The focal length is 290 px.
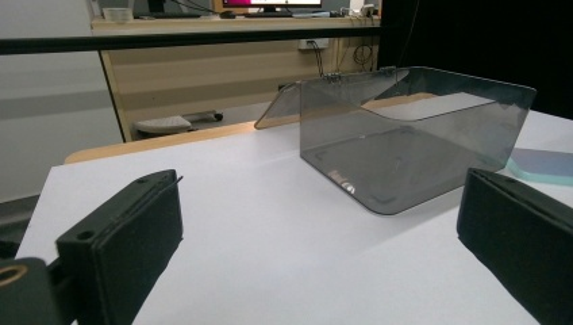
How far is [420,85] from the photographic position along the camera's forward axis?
45.5 centimetres

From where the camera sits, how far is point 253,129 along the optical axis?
1.728ft

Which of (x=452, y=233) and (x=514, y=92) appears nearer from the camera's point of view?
(x=452, y=233)

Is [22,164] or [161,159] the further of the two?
[22,164]

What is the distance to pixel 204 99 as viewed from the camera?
1.447 meters

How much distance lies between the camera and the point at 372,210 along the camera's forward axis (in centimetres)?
29.0

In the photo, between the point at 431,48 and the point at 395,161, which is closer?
the point at 395,161

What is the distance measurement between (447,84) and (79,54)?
1274mm

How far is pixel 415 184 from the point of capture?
0.281m

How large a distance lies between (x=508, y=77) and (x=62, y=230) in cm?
145.0

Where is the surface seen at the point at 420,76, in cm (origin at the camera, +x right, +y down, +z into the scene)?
(20.6, -13.3, 45.0)

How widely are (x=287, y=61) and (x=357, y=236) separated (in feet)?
4.663

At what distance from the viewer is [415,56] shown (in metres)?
1.489

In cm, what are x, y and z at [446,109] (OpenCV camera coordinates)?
(23.4, -7.9, 42.9)

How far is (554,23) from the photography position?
3.215ft

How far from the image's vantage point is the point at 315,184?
1.095 ft

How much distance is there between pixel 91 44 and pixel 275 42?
0.832 m

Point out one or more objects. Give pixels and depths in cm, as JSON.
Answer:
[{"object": "box", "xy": [404, 148], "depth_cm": 24.7}]
